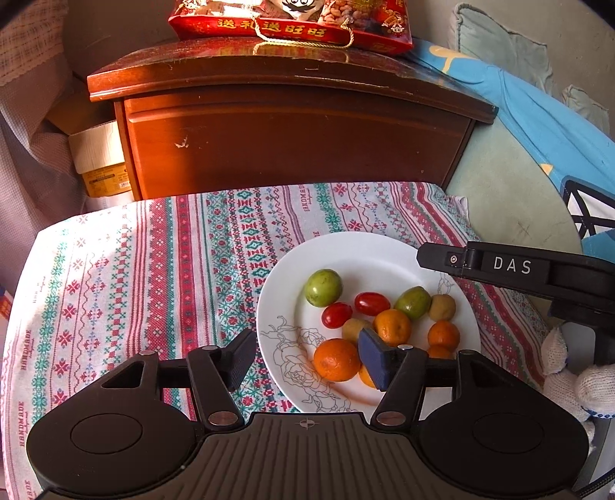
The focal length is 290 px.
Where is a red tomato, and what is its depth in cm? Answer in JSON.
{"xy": [368, 302], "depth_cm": 23.6}
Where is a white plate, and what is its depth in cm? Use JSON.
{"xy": [370, 262], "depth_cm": 28.5}
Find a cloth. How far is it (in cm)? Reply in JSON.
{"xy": [169, 276], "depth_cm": 24.4}
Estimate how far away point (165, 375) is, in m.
0.08
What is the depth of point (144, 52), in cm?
25.1
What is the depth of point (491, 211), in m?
0.34
